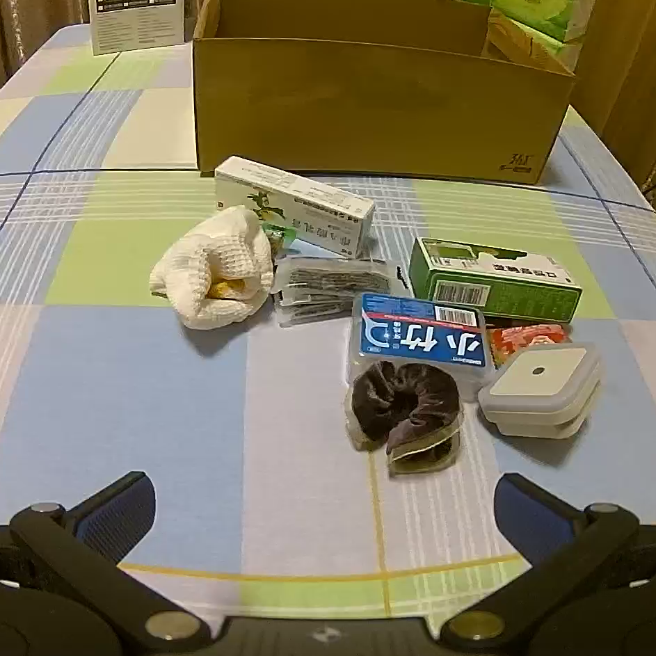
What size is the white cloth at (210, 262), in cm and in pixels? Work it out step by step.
True size ≈ 6.6 cm
Endpoints: (186, 231), (252, 315)
Apparent size = sqrt((252 - 186)^2 + (315 - 231)^2) = 107 px
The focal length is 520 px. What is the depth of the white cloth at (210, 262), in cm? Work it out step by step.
Distance from the camera = focal length * true size / apparent size = 520 * 6.6 / 107 = 32.1 cm
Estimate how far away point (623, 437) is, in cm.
30.9
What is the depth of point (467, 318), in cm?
31.7
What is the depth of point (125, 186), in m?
0.415
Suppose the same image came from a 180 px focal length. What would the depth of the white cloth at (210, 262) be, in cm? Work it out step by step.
Distance from the camera = focal length * true size / apparent size = 180 * 6.6 / 107 = 11.1 cm
